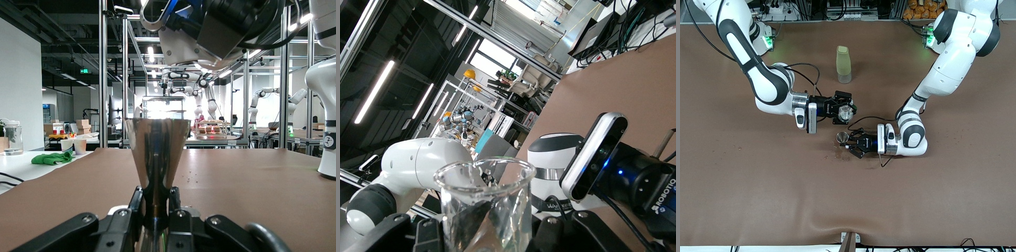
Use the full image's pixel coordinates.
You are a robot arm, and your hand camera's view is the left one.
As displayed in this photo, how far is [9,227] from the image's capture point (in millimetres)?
358

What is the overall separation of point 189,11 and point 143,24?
0.201 ft

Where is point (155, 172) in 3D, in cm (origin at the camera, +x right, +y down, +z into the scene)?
(-0.9, 2.9, 13.2)

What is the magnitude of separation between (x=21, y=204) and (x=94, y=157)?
57.4cm

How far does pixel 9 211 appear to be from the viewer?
0.423m

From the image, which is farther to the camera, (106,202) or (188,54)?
(106,202)

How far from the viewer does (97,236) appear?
106mm

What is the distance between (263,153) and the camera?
114.3 cm

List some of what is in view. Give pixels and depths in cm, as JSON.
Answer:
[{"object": "jigger", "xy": [156, 157], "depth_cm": 12.9}]

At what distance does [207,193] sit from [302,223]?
0.213 m

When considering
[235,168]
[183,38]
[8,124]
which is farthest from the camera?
[8,124]

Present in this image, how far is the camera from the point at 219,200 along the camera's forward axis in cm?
47.7

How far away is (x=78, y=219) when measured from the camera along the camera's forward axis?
10.5 cm

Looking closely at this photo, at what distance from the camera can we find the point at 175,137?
129mm

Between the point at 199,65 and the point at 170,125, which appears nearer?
the point at 170,125

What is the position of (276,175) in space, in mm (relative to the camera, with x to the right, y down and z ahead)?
(365, 160, 690)

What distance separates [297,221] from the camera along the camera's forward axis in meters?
0.379

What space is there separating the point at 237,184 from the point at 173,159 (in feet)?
1.723
